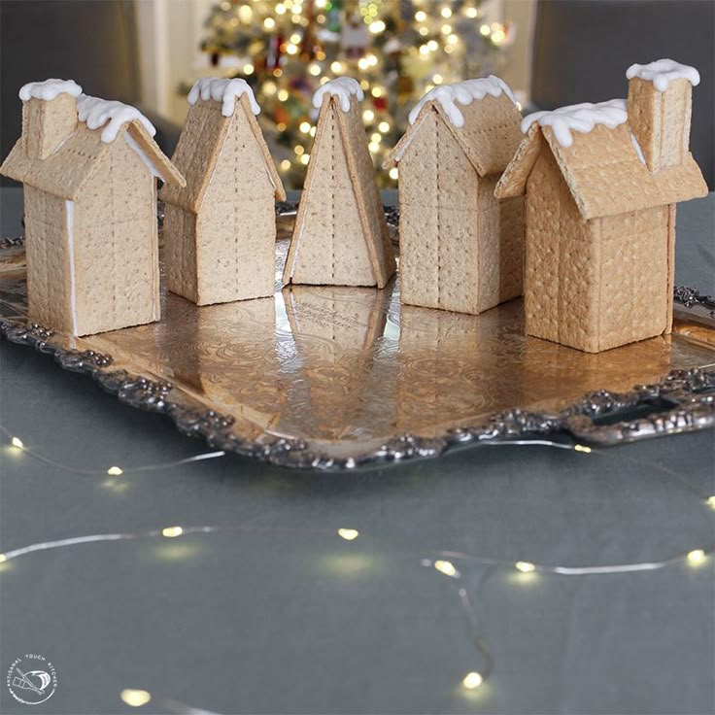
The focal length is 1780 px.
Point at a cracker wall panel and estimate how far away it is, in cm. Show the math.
Location: (117, 245)
Edges: (113, 328), (120, 140)
Apparent size = √((120 − 113)² + (328 − 140)²) = 188 px
Physical size ≈ 10.8 cm
Depth = focal length × physical size / apparent size = 1780 × 10.8 / 188 = 102.3 cm
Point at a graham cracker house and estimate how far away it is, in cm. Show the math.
Location: (606, 209)
Edges: (574, 346), (638, 66)
Apparent size = √((638 − 574)² + (346 − 66)²) = 287 px
Physical size ≈ 15.7 cm
Depth = focal length × physical size / apparent size = 1780 × 15.7 / 287 = 97.4 cm
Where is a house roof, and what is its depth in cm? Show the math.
Location: (603, 171)
Edges: (512, 159), (706, 187)
Apparent size = √((706 − 512)² + (187 − 159)²) = 196 px
Physical size ≈ 10.6 cm
Depth = focal length × physical size / apparent size = 1780 × 10.6 / 196 = 96.3 cm
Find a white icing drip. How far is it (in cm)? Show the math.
Location: (71, 259)
Edges: (69, 201), (75, 334)
Apparent size = √((75 − 69)² + (334 − 201)²) = 133 px
Physical size ≈ 7.4 cm
Depth = focal length × physical size / apparent size = 1780 × 7.4 / 133 = 99.0 cm
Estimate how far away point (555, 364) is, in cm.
96.6
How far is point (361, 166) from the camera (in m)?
1.112
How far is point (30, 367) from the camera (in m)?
0.984
